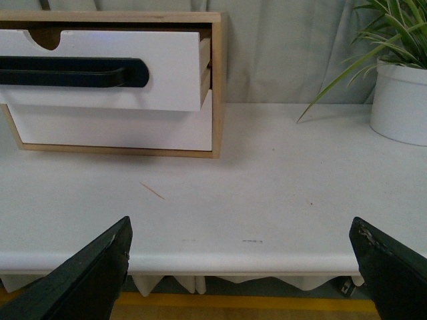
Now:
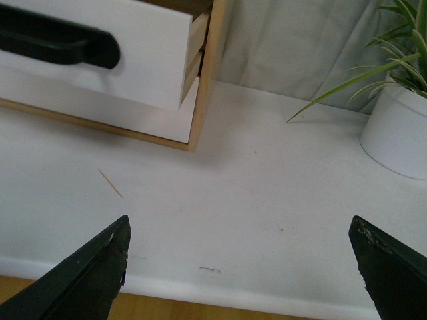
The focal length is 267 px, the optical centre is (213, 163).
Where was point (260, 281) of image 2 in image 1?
[300, 244]
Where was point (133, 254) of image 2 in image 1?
[183, 238]
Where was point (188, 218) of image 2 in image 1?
[224, 206]
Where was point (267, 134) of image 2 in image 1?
[281, 134]
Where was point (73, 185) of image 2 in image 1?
[122, 197]
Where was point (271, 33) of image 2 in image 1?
[265, 51]
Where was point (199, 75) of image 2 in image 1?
[211, 88]
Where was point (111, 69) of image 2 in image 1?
[143, 87]
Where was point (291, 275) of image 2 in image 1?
[328, 236]
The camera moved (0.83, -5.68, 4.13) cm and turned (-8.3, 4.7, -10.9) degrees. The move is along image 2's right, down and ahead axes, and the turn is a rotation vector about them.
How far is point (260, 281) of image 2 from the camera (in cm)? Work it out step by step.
Match in image 1: (300, 244)
Lens distortion: small
Without the rotation = (300, 244) rotated by (8.3, -4.7, 10.9) degrees = (262, 214)
Disparity in y = 214 − 281 = -67 px
Pixels from centre = 214 − 163 = 51 px
Depth = (focal length × move down − pixels from centre × move ahead) ÷ disparity = (267 × (-5.68) − 51 × 4.13) ÷ (-67) = (-1516.56 − 210.63) ÷ (-67) = -1727.19 ÷ (-67) = 25.8 cm
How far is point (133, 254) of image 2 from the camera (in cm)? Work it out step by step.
Match in image 1: (183, 238)
Lens distortion: small
Without the rotation = (183, 238) rotated by (8.3, -4.7, 10.9) degrees = (152, 190)
Disparity in y = 190 − 254 = -64 px
Pixels from centre = 190 − 163 = 27 px
Depth = (focal length × move down − pixels from centre × move ahead) ÷ disparity = (267 × (-5.68) − 27 × 4.13) ÷ (-64) = (-1516.56 − 111.51) ÷ (-64) = -1628.07 ÷ (-64) = 25.4 cm
